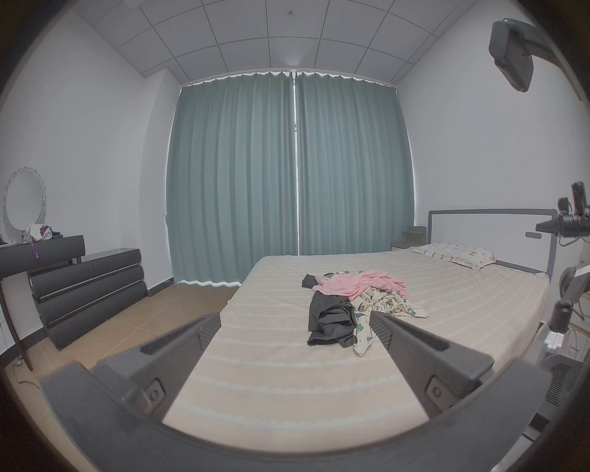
Measured point to point, the surface at x=438, y=273 and the surface at x=409, y=187 are 1.52 m apart.
From the camera, the surface at x=279, y=168 is more distant than the surface at x=438, y=273 by 0.92 m.
Between the surface at x=177, y=257 and the surface at x=342, y=263, the nearer to the camera turns out to be the surface at x=342, y=263.
The distance from the surface at x=177, y=257 to the surface at x=385, y=216 is 2.74 m.
The surface at x=385, y=216 is at a depth of 1.88 m.
Measured from the camera, the surface at x=261, y=212 is 1.76 m away.
